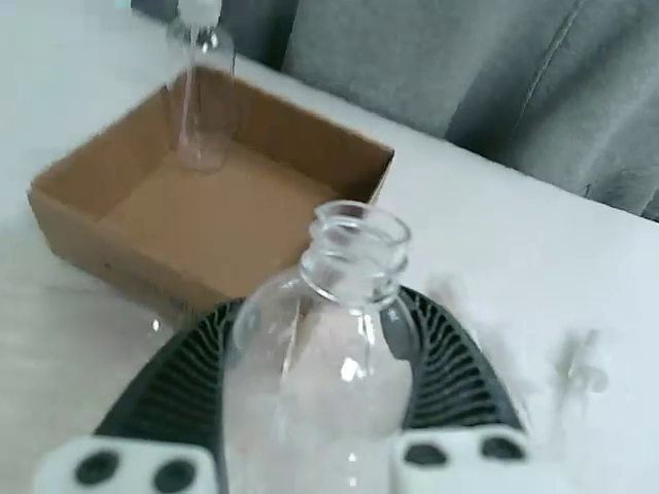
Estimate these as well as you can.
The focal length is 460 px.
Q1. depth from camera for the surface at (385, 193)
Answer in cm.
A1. 42.3

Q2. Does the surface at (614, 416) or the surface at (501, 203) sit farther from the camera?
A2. surface at (501, 203)

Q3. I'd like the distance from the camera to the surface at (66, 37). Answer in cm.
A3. 46.0

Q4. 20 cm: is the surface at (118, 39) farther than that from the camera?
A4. yes

